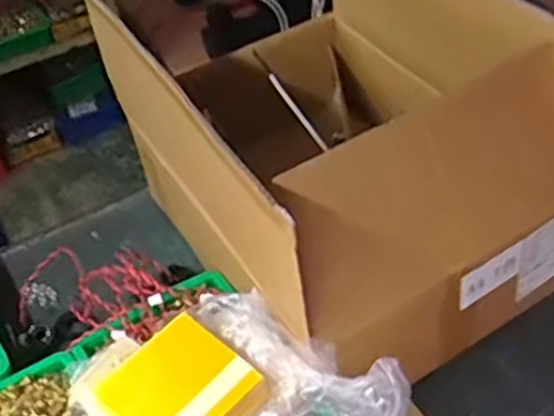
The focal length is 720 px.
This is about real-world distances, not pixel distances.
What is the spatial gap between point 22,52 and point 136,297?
1.71 m

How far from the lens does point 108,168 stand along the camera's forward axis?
237.1 cm

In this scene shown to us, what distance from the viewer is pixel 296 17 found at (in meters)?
2.60

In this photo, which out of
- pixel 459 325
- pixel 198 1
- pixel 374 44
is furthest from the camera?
pixel 198 1

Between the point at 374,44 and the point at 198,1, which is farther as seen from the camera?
the point at 198,1

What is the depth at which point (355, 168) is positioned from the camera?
593mm

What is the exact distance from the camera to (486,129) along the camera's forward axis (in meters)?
0.61

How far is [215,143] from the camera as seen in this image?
603mm

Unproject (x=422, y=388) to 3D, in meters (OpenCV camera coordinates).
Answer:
(0.157, 0.194, 0.758)

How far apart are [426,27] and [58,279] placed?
550 millimetres

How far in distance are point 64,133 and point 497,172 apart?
2.04 m

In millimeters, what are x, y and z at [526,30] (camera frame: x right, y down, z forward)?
(238, -168, 700)

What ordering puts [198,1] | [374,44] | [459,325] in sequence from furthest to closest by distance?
[198,1] > [374,44] > [459,325]

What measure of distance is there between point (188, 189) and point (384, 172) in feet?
0.86

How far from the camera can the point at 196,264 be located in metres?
0.94

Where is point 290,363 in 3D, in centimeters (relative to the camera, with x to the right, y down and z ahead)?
(1.2, 14.4, 65.8)

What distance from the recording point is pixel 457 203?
63.8 cm

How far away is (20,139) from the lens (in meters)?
2.44

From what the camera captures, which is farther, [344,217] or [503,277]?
[503,277]

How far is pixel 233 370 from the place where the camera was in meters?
0.63

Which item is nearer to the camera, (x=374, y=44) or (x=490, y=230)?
(x=490, y=230)

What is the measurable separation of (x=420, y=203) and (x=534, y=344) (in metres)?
0.28

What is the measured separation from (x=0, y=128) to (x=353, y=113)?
5.323ft
